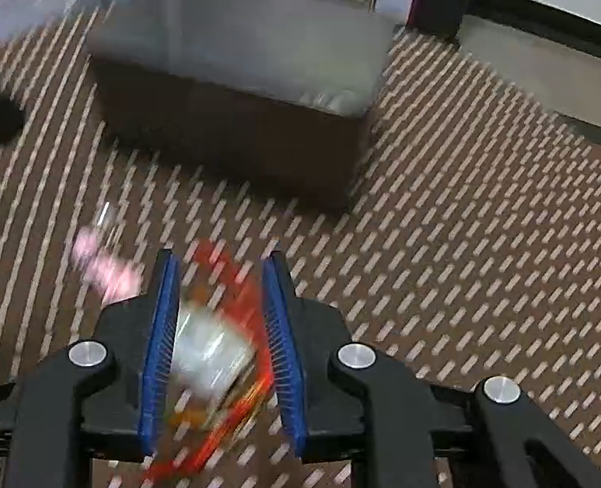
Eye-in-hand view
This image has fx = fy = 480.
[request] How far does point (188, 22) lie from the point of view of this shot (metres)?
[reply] 0.21
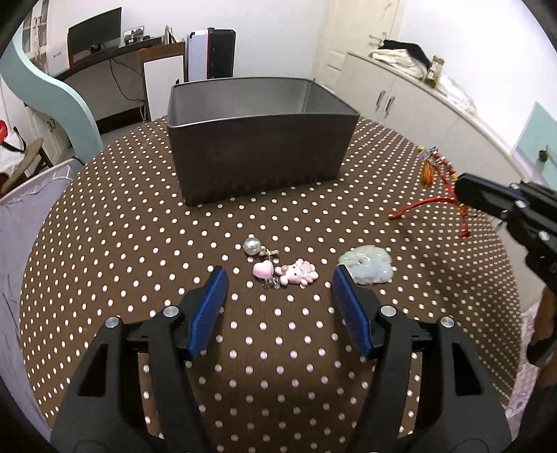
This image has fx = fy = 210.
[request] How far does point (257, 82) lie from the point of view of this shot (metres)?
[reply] 0.18
